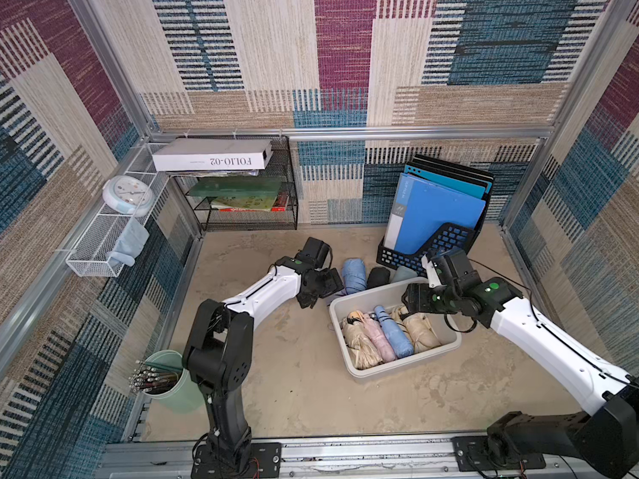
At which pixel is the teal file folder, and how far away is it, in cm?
(477, 187), 89.7 cm
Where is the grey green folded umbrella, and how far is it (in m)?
(402, 273), 1.051 m
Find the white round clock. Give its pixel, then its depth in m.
(133, 195), 0.770 m
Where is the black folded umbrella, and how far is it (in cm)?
(378, 276), 106.3 cm
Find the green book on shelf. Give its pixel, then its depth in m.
(203, 186), 0.994 m
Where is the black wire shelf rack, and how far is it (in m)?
(264, 199), 1.038 m
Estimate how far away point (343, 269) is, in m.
1.064
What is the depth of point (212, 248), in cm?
117.8
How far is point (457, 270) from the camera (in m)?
0.609
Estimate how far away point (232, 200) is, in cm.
103.5
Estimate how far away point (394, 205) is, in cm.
98.3
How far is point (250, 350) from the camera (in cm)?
52.8
